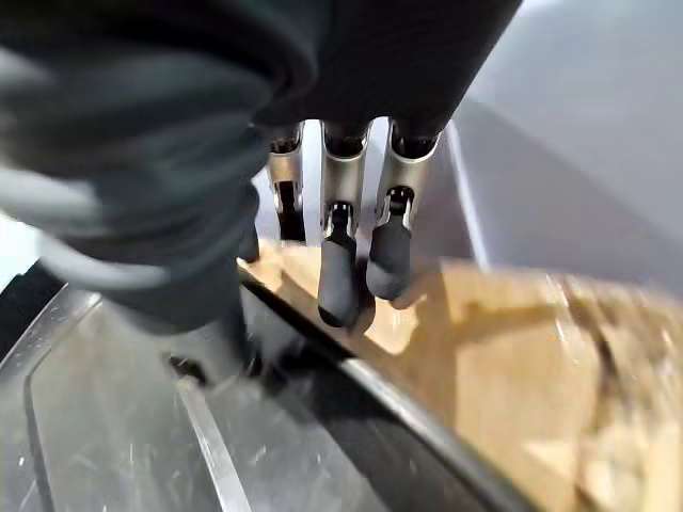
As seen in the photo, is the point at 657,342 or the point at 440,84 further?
the point at 657,342

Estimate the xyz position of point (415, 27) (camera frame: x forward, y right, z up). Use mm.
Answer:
(59, 16, 43)

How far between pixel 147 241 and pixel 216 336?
1.75 inches

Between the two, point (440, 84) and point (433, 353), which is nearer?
point (440, 84)

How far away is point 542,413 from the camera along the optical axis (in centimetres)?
10.3

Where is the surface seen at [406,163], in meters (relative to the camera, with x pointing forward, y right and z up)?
(0.117, 0.028, 0.038)

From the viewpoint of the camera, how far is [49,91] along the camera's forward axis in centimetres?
4.1

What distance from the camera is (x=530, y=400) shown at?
0.344 ft

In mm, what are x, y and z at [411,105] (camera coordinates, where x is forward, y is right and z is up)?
(80, 20, 40)

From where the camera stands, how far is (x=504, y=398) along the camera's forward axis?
0.11 meters

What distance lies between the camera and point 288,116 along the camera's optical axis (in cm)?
8.0

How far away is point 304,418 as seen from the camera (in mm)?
117

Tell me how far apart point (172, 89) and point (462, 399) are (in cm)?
11.3

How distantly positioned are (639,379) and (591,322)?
2.1cm

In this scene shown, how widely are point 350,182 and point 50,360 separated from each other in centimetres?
21.2

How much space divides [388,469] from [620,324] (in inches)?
3.58

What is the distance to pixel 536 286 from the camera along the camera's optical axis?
0.13m

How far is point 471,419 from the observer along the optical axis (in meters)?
0.11

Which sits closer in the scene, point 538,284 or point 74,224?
point 74,224

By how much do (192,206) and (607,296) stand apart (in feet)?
0.45

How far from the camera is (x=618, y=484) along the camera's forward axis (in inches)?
3.60
